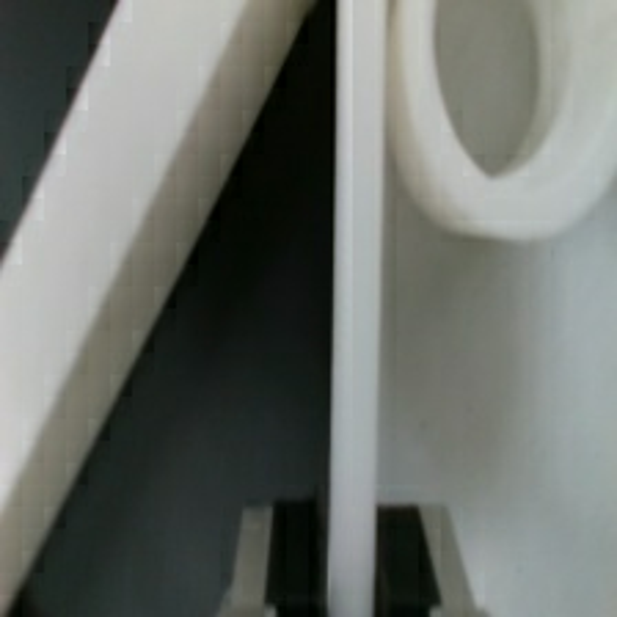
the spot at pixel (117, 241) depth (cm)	9.0
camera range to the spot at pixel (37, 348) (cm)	9.4
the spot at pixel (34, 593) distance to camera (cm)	12.9
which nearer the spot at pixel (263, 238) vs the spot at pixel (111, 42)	spot at pixel (111, 42)
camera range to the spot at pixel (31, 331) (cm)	9.4
